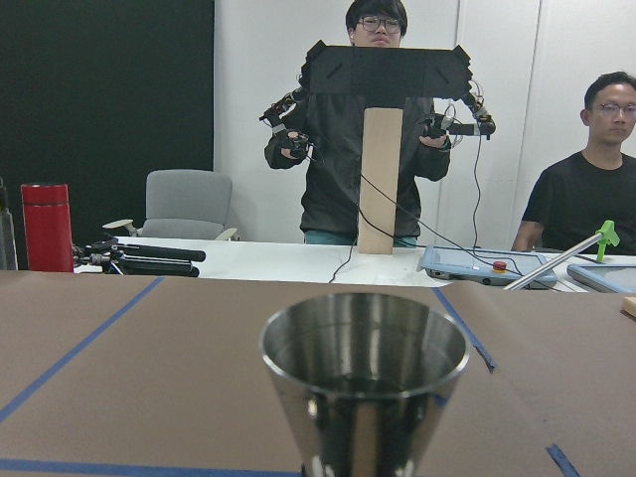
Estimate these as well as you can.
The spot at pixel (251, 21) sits 91.9 in from the camera.
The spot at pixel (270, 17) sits 91.9 in from the camera.
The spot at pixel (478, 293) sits 25.8 in from the camera.
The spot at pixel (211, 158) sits 92.6 in from the camera.
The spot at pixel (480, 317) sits 22.5 in from the camera.
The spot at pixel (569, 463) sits 12.4 in from the camera.
